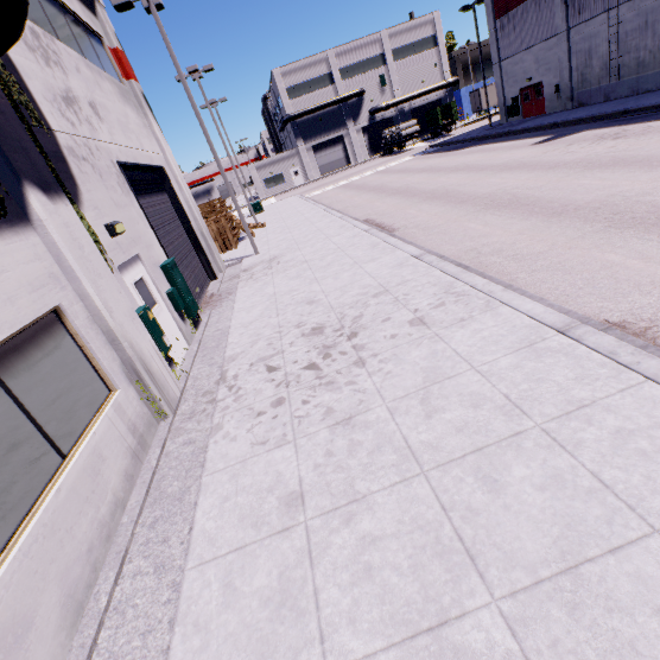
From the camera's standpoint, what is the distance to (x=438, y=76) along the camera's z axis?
55.9 m

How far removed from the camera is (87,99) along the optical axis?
9.12m

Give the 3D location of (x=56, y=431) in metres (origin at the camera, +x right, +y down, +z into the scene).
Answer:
(-3.17, 1.17, 4.46)

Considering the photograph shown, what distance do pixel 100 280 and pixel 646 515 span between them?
712 cm

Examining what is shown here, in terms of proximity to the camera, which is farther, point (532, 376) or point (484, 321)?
point (484, 321)

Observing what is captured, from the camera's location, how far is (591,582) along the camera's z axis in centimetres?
253

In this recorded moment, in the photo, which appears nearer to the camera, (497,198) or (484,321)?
(484,321)

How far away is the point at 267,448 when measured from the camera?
4916mm

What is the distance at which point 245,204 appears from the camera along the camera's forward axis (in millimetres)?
57192

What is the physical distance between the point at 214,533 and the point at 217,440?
1.59m

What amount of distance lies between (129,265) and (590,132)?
21436 millimetres

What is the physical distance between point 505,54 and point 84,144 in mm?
36879

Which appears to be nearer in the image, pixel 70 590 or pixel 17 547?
pixel 17 547

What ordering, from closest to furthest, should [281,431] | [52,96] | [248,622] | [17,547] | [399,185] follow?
1. [248,622]
2. [17,547]
3. [281,431]
4. [52,96]
5. [399,185]

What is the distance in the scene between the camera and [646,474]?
3.03 m

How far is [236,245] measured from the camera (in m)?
21.4

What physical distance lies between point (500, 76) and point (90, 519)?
41.9 m

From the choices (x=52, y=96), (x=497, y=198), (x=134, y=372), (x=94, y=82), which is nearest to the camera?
(x=134, y=372)

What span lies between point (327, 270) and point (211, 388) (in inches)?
213

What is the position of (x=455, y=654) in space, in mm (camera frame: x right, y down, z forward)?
(806, 2086, 2448)

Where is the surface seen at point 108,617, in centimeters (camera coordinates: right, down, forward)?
(-213, 277, 371)

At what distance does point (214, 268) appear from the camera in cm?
1597

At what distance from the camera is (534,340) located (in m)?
5.03
